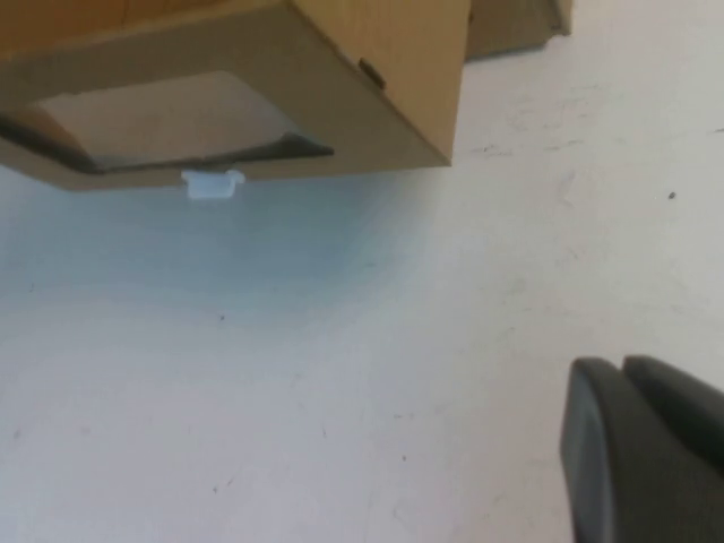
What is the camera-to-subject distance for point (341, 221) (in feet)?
1.585

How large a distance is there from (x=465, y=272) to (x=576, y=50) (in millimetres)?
174

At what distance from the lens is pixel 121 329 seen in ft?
1.768

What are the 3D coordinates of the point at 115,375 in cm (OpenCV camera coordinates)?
(-17.8, 7.2, 51.7)

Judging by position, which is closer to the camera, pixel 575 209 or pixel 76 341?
pixel 575 209

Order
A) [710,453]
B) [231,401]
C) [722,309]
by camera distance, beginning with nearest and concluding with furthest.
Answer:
[710,453]
[722,309]
[231,401]

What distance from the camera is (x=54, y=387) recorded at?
1.779ft

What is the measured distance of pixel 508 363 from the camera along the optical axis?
0.369 metres

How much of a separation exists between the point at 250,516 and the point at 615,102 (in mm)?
331

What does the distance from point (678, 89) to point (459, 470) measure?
0.834ft

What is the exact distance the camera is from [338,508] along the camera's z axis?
376 millimetres

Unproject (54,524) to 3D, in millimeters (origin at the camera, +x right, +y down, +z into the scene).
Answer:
(-204, 168, 472)

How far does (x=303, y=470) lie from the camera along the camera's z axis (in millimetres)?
398

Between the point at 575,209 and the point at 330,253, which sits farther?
the point at 330,253

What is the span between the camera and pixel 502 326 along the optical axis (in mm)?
381

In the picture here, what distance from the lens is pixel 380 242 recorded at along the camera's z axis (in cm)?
45.5

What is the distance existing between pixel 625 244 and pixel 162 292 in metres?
0.341

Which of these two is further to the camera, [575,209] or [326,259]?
[326,259]

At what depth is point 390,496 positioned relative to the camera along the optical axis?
1.197 feet

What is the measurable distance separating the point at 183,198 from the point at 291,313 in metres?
0.185

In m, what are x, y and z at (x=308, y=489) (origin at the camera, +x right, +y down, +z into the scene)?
(-0.025, 0.120, 0.390)

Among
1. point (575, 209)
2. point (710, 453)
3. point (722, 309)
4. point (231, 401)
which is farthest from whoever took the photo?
point (231, 401)

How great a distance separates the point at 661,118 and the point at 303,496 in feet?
0.983
